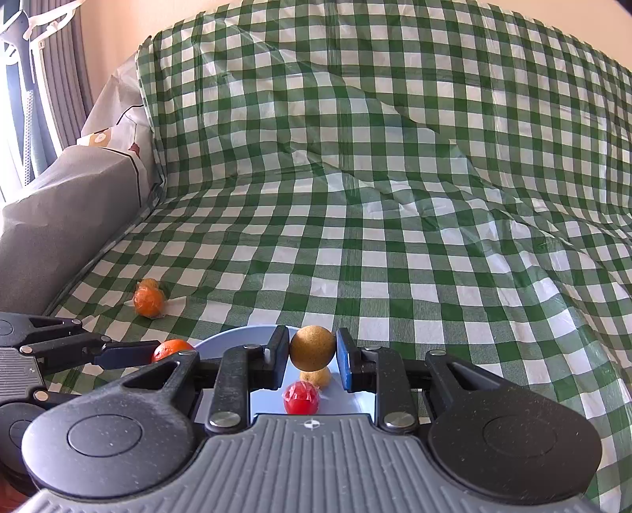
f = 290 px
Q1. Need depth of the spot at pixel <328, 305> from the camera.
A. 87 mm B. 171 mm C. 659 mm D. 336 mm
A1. D.

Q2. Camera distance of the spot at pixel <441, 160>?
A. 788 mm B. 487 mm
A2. B.

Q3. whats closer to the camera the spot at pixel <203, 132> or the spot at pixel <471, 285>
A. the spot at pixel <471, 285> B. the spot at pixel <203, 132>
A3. A.

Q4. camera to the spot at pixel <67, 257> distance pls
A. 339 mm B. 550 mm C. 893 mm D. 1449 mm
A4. A.

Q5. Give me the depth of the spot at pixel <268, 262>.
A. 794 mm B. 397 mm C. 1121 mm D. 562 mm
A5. B.

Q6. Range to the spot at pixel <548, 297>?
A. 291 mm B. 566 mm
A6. A.

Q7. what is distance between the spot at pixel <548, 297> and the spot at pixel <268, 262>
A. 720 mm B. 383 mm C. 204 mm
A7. B.

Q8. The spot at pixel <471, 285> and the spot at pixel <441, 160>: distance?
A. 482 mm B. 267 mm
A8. B.

